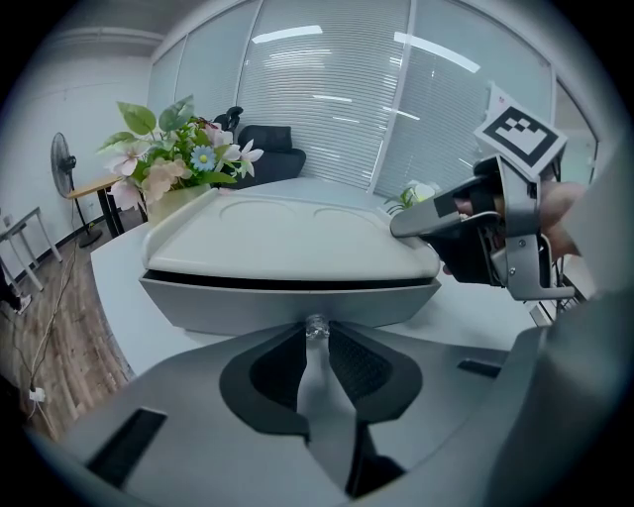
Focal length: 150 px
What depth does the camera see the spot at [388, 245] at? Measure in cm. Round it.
14cm
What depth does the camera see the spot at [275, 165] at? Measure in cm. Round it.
80cm
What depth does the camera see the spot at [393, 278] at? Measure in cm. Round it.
12cm
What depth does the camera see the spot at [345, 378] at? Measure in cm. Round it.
8cm
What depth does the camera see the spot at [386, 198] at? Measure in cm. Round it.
80cm
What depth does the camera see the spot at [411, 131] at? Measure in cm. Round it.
60cm
